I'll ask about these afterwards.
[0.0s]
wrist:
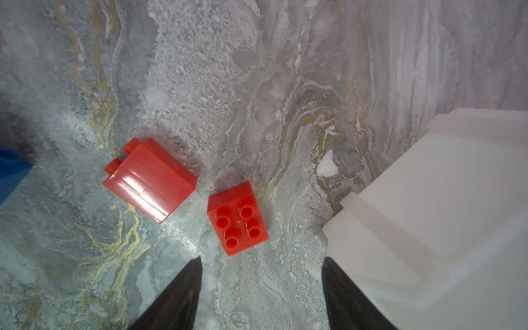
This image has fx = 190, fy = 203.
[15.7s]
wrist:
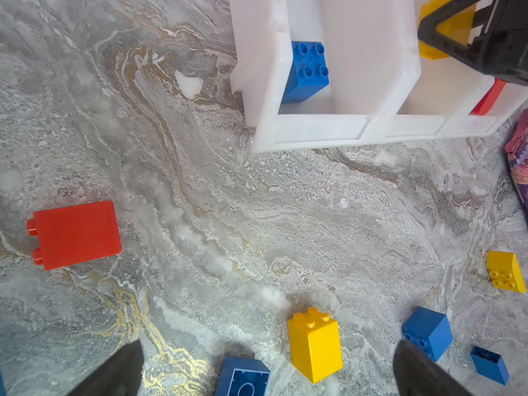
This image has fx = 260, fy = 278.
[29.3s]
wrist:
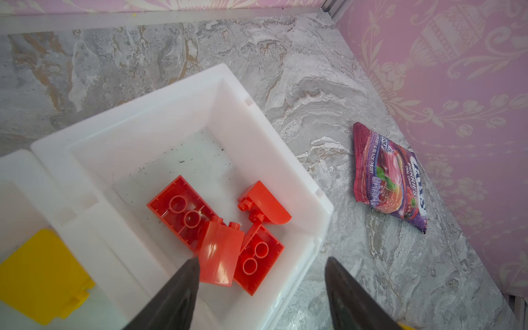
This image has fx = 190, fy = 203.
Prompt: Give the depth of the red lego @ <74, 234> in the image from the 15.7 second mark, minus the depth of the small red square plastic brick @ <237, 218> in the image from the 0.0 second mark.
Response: 3.0cm

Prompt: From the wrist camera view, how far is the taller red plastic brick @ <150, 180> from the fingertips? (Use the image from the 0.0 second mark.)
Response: roughly 7.7cm

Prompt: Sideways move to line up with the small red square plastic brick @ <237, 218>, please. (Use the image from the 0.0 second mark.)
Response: left: 1.5cm

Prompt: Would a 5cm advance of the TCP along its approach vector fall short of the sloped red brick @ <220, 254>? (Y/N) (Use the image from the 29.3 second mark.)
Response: N

